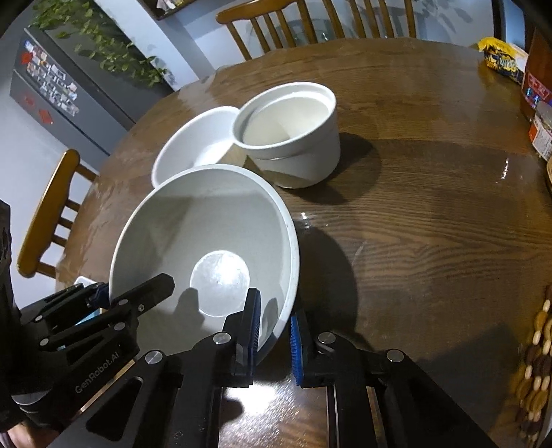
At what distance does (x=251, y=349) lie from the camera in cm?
7.1

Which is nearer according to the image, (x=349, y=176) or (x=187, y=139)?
(x=349, y=176)

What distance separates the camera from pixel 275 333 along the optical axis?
91mm

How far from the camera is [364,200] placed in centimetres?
16.6

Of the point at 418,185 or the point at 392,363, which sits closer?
the point at 392,363

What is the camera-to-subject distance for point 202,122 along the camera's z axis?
239 mm

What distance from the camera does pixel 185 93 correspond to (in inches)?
18.23

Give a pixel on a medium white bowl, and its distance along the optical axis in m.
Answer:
[193,141], 0.250 m

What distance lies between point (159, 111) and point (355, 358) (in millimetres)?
643

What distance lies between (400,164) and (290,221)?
127 millimetres

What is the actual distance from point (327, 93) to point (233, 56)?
1.369 meters

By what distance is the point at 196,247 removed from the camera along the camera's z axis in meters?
0.177

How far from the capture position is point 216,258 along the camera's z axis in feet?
0.570

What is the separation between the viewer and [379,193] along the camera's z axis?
16.4 centimetres

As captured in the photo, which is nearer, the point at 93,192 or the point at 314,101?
the point at 314,101

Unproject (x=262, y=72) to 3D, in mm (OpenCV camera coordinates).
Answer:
(-24, -283, 349)

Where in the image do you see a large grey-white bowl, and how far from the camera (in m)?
(200, 228), 0.174 m

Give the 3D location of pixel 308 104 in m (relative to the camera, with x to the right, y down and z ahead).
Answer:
(0.027, -0.101, 0.169)

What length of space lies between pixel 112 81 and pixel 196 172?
1.321m

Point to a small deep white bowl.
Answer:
(292,133)
